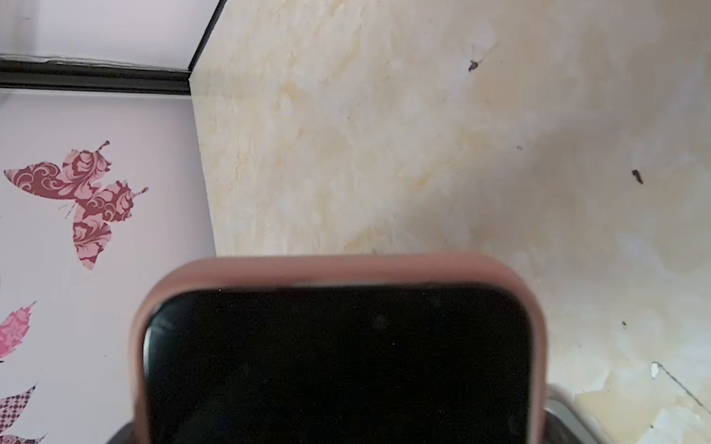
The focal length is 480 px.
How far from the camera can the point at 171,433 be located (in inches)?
3.22

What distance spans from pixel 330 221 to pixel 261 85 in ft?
0.658

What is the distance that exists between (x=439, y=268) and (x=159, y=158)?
798mm

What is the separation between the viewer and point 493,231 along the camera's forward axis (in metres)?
0.300

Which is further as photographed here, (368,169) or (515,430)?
(368,169)

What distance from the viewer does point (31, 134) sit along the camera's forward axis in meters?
0.693

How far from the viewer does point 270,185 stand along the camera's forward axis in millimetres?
554

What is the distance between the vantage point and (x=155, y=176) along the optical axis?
2.554 feet

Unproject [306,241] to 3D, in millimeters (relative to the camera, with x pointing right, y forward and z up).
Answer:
(-52, 498, -17)

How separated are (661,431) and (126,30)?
0.750m

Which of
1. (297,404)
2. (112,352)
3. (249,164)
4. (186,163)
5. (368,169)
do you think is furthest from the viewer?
(186,163)

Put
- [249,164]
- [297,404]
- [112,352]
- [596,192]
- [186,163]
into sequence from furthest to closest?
[186,163]
[112,352]
[249,164]
[596,192]
[297,404]

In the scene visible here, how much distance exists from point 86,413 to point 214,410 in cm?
69.9

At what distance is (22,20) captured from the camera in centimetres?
61.4

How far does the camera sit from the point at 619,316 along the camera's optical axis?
24.3 cm

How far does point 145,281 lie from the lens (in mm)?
732

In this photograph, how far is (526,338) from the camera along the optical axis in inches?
3.10

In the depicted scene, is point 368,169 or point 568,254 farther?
point 368,169

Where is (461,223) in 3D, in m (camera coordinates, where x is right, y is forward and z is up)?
(0.070, 0.321, 0.000)

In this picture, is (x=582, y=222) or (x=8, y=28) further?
(x=8, y=28)

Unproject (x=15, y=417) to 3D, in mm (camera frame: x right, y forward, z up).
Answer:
(-433, 612, -230)

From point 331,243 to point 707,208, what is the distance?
30.5cm

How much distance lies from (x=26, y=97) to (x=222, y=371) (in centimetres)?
81.4
